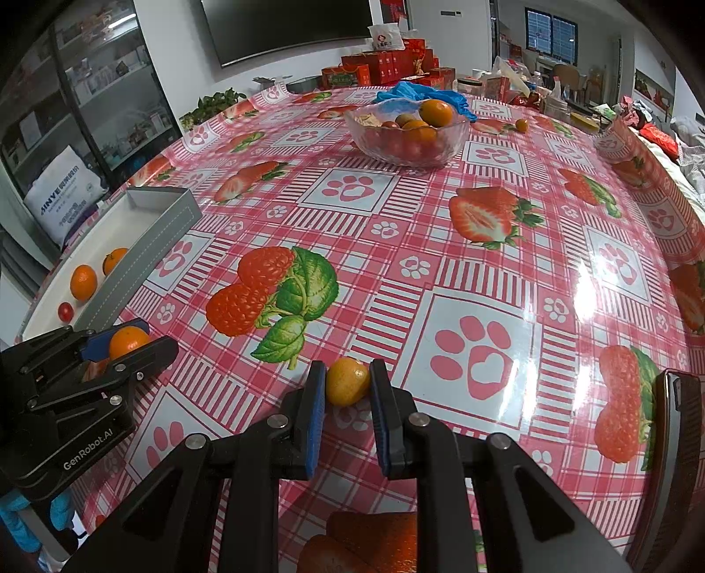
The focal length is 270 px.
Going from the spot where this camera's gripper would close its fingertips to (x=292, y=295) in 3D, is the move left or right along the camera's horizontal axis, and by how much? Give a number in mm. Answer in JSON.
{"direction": "left", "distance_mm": 33}

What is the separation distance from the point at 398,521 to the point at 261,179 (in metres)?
0.311

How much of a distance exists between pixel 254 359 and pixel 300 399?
2.56 inches

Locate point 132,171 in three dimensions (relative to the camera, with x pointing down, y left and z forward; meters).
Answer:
(-0.701, 1.143, 0.992)

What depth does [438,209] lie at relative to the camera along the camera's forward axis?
0.192 meters

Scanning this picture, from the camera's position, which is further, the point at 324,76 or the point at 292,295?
the point at 324,76

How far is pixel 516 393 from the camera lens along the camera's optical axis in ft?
0.355

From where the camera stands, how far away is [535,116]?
12.87 inches

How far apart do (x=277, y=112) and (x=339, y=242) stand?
18.17 inches

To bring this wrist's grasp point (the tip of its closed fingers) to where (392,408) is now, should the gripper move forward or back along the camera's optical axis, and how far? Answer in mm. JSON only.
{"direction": "back", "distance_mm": 49}

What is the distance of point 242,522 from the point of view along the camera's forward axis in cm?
3.9

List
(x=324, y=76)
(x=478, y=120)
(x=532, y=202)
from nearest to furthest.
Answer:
(x=532, y=202) < (x=478, y=120) < (x=324, y=76)

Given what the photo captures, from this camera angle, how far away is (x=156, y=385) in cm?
14.0

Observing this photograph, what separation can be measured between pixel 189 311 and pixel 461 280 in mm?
182

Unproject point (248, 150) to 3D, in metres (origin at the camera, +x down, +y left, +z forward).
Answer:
(-0.217, 0.140, 0.330)

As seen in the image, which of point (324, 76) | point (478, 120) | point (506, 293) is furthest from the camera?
point (324, 76)

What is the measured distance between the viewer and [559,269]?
144 millimetres

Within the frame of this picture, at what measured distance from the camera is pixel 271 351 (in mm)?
143

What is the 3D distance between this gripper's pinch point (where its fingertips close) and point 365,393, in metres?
0.021

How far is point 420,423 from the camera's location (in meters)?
0.072

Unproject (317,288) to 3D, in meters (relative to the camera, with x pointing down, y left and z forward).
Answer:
(-0.008, 0.017, 0.164)

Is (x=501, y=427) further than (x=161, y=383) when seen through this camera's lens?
No

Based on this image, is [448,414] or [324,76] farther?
[324,76]

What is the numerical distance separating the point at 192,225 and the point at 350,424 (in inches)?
9.41

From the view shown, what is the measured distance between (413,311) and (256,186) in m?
0.215

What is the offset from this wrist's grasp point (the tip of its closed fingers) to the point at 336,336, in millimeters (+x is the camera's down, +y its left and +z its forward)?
(-18, 6, 14)

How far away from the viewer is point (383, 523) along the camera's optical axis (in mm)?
86
